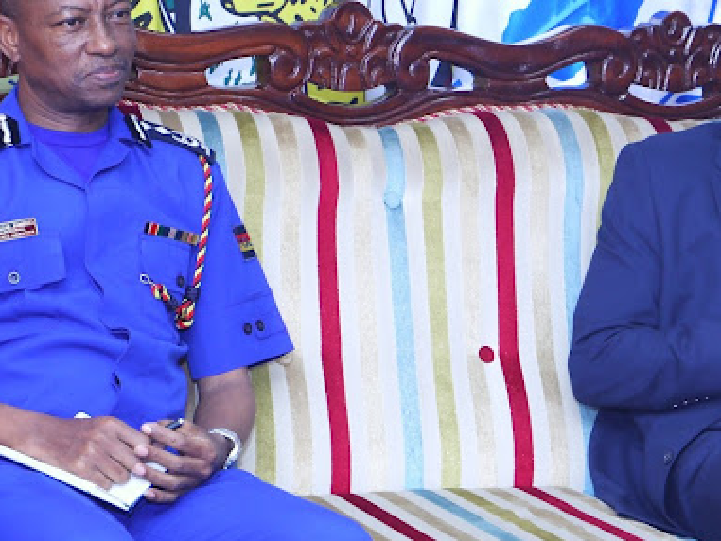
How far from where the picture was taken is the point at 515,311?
9.56 feet

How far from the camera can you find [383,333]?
2.84 m

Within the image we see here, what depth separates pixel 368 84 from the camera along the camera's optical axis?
2953 mm

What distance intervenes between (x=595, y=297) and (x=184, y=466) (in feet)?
2.48

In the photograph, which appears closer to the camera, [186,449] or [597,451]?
[186,449]

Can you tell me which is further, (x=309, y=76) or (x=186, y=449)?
(x=309, y=76)

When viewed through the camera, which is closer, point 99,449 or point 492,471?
point 99,449

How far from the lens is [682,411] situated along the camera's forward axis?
270cm

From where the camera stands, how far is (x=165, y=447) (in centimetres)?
235

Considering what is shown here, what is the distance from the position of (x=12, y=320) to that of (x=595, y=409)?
3.29 ft

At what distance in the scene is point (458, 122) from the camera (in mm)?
3002

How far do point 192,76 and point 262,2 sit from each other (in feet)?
1.20

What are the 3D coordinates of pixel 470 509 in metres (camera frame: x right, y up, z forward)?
(0.17, -0.37, 2.69)

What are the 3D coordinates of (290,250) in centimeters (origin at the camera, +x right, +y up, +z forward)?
(-11, 3, 282)

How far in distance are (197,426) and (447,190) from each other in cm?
69

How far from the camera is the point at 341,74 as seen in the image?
294 centimetres

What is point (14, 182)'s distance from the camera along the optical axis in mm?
2462

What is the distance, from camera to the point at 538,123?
302cm

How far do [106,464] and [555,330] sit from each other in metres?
0.92

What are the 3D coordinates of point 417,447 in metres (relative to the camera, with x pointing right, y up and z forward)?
(0.09, -0.28, 2.83)

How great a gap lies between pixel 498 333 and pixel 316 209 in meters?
0.37
